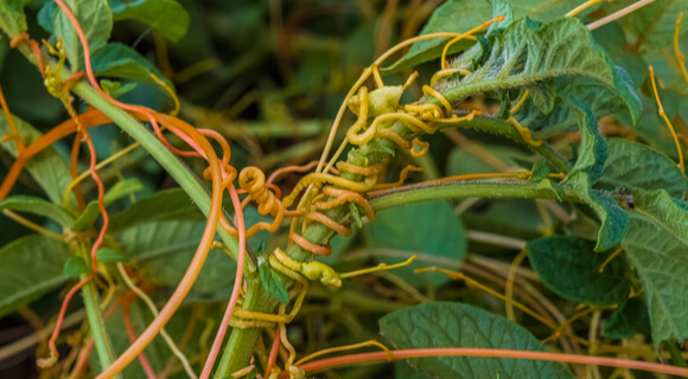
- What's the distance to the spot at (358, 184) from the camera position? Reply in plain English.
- The image puts the spot at (358, 184) at a depth of 9.8 inches.
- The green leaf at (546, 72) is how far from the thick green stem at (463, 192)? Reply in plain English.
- The Euclidean distance from the thick green stem at (463, 192) to the green leaf at (546, 72) measures 1.6 inches.
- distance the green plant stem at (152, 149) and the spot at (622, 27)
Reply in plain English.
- The straight-line distance between the green plant stem at (152, 149) and the spot at (622, 27) is 6.4 inches.
